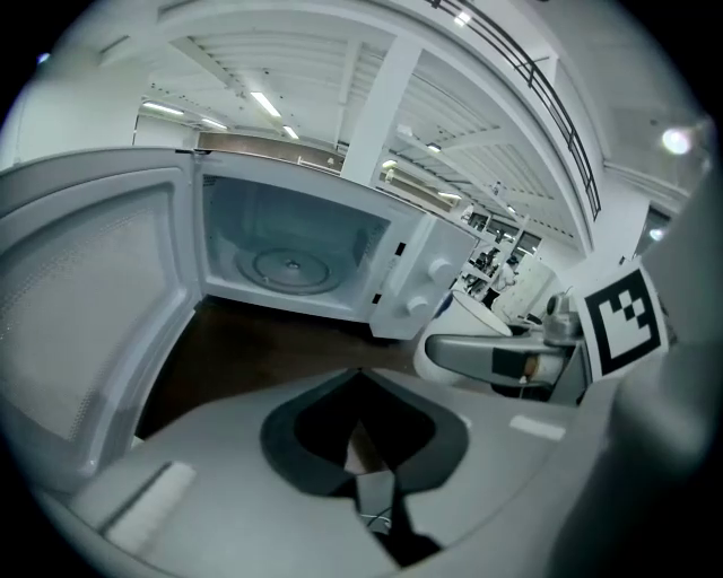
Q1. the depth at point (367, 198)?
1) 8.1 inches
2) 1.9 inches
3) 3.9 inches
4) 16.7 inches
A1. 1)

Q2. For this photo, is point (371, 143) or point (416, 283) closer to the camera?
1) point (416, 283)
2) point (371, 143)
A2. 1)

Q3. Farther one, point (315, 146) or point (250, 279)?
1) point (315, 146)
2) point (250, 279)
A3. 1)

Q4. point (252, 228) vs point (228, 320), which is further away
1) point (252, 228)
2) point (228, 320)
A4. 1)

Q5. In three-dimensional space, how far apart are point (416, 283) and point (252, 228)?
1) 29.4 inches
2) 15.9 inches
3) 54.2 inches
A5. 2)

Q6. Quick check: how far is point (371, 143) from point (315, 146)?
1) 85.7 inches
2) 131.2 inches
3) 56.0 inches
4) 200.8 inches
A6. 4)

